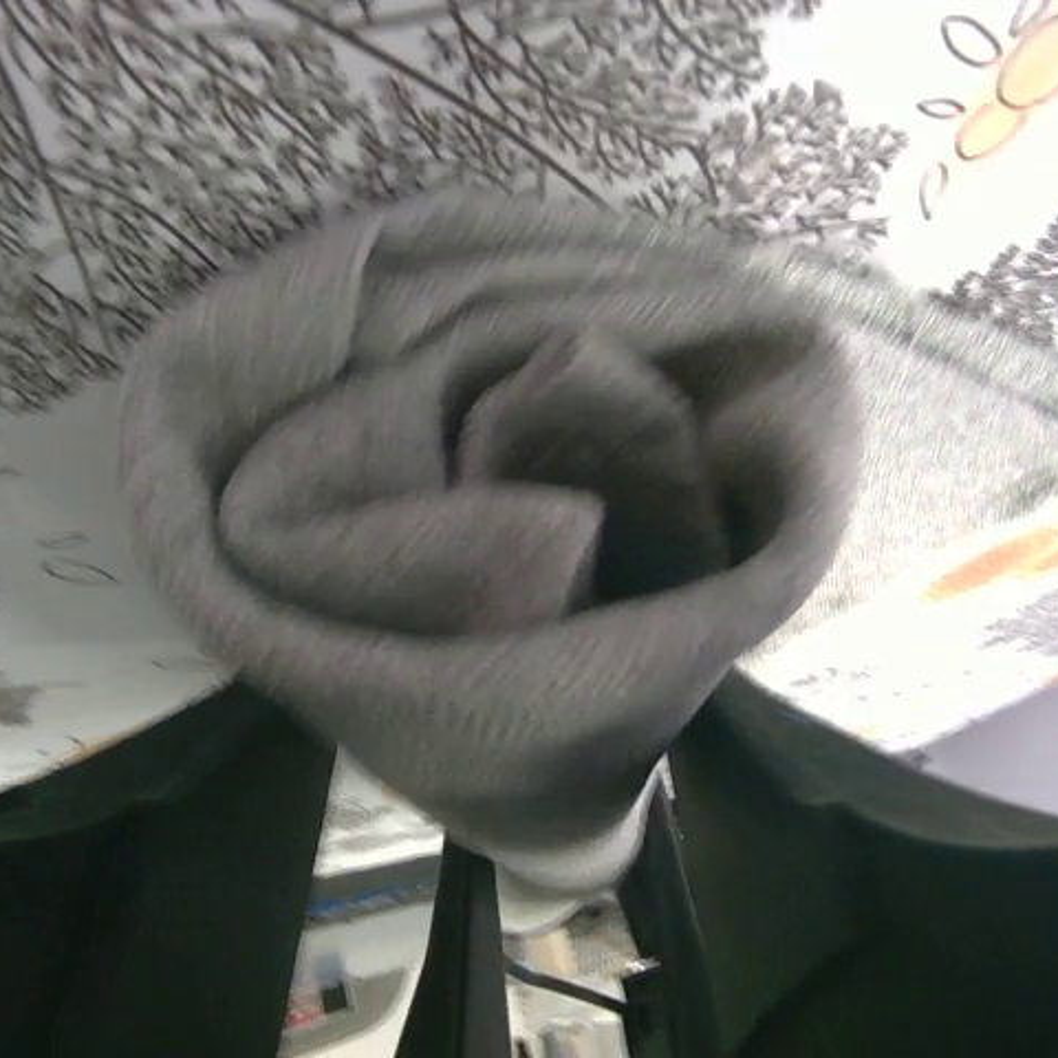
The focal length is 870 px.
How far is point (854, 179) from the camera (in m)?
0.09
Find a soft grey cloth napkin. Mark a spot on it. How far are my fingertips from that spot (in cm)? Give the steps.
Where the fingertips would meet: pixel (497, 641), depth ≈ 14.9 cm
Soft grey cloth napkin: pixel (486, 468), depth ≈ 9.0 cm
Forward = object depth - fingertip depth = 9.0 - 14.9 = -5.9 cm
Right of the fingertips ≈ -0.1 cm
Down from the fingertips ≈ -2.5 cm
Total distance = √(forward² + right² + down²) = √((-5.9)² + (-0.1)² + (-2.5)²) = 6.4 cm
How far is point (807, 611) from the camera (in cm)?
23.3
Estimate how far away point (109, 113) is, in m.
0.06
